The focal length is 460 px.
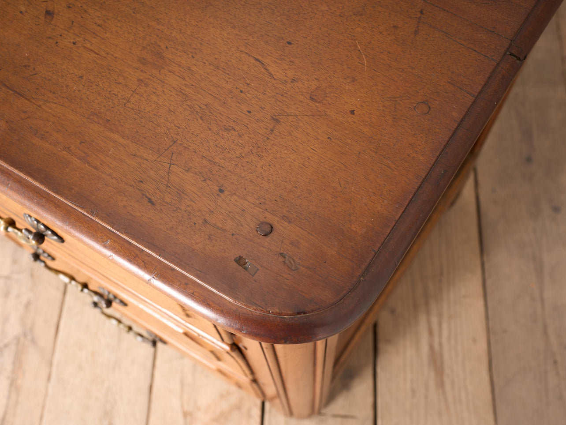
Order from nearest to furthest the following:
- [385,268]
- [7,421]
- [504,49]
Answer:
1. [385,268]
2. [504,49]
3. [7,421]

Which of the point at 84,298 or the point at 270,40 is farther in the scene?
the point at 84,298

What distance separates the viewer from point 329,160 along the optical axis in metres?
0.42

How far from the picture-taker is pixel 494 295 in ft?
3.33

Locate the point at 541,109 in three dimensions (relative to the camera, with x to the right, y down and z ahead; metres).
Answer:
(0.66, -0.26, 1.17)

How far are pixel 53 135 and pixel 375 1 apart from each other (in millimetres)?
358

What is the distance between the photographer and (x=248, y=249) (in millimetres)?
392

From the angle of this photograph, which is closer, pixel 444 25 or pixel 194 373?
pixel 444 25

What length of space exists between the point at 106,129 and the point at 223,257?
0.17m

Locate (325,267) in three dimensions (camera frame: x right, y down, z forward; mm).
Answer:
(36, 46, 382)

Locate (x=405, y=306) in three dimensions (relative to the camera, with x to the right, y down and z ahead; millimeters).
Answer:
(268, 206, 1008)

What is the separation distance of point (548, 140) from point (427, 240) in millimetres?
415

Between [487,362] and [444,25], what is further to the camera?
[487,362]

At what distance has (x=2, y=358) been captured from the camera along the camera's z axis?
100 cm

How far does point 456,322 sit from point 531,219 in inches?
12.4

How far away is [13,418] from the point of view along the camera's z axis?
37.6 inches

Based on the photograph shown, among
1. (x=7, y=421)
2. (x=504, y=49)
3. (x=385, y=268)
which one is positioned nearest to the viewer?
(x=385, y=268)

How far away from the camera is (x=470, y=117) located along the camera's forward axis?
0.44m

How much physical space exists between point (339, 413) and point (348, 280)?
2.19 ft

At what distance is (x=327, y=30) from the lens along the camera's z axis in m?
0.48

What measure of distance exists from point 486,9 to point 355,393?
2.47 feet

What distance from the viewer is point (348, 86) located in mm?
456

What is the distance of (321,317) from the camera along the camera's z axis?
0.36 meters
